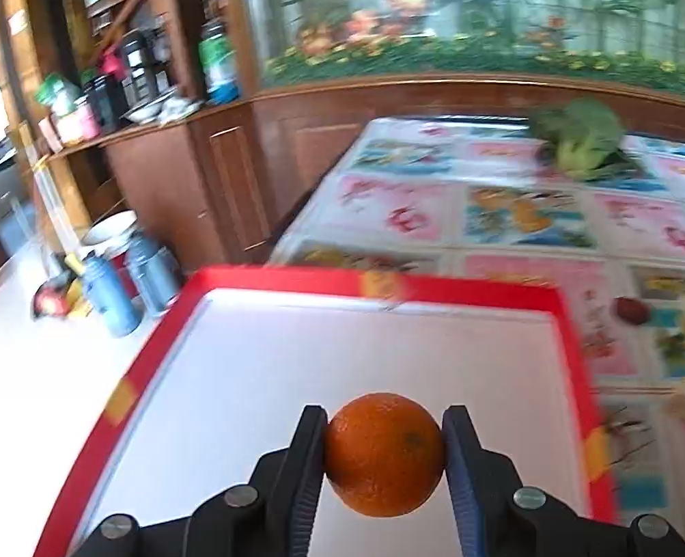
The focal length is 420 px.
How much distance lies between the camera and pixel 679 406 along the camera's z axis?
0.185m

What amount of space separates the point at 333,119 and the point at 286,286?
46.08 inches

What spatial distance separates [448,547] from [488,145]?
534 millimetres

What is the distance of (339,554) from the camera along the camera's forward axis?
155 millimetres

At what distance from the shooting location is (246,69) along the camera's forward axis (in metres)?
1.298

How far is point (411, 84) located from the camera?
120.0cm

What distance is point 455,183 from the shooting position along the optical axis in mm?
459

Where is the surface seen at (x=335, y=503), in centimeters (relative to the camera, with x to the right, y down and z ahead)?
(-0.5, 10.4, 17.7)

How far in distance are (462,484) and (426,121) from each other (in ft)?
2.211

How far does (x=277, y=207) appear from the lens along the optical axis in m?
1.600

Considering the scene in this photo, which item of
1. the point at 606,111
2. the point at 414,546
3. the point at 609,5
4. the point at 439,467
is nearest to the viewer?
the point at 439,467

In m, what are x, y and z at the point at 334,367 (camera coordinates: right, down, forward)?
(-0.005, 0.053, 0.248)

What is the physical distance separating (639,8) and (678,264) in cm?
128.3

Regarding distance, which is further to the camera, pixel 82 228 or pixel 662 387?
pixel 82 228

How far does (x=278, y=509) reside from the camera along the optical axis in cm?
7.2

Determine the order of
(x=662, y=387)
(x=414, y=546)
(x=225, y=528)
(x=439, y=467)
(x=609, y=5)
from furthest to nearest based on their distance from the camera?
(x=609, y=5) → (x=662, y=387) → (x=414, y=546) → (x=439, y=467) → (x=225, y=528)

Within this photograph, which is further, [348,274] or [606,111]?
[606,111]

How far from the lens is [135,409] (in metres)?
0.225

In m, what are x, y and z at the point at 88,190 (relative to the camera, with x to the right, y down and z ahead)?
(-1.219, -0.440, 1.718)

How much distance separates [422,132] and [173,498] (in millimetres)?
591

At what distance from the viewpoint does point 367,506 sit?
3.80 inches

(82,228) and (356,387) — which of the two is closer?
(356,387)

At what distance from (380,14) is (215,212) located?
35.16 inches
